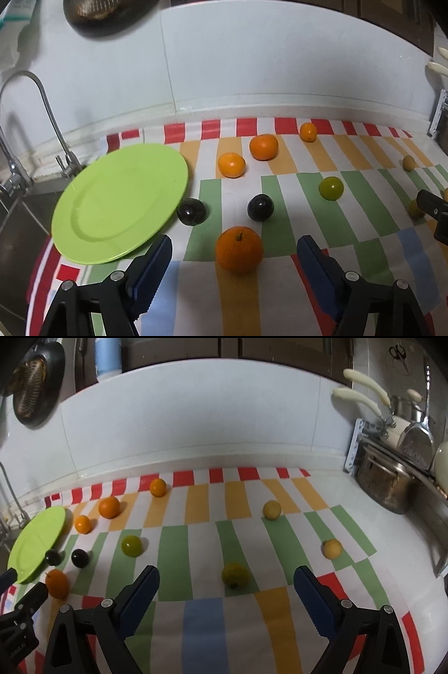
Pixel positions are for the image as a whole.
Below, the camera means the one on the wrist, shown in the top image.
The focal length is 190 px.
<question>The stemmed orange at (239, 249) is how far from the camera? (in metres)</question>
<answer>I'd estimate 0.143 m.</answer>
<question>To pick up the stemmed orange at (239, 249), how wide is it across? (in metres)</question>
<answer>0.039 m, roughly.</answer>
